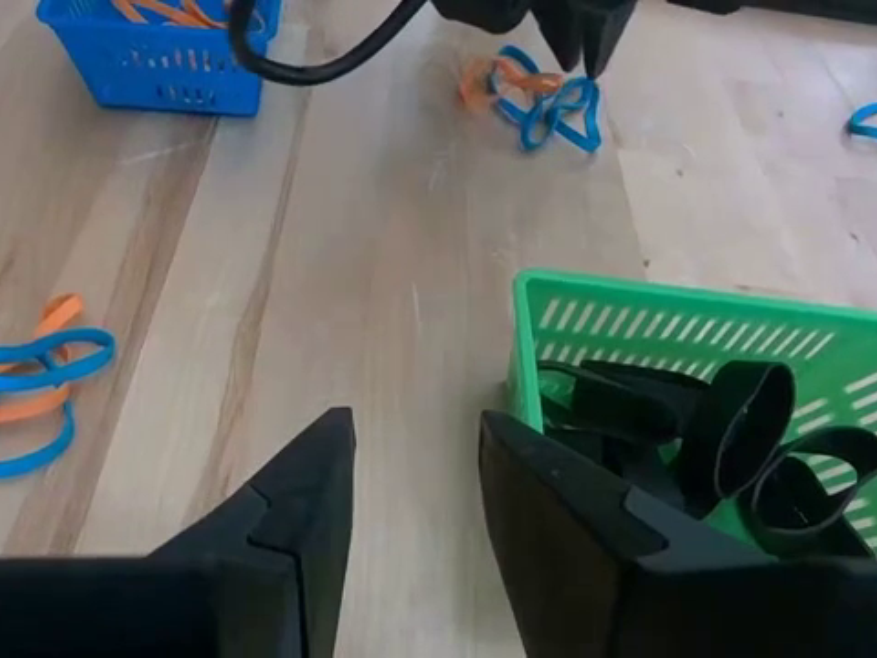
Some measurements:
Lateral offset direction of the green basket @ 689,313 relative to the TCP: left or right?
right
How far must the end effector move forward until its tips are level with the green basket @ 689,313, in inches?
approx. 4.7 inches
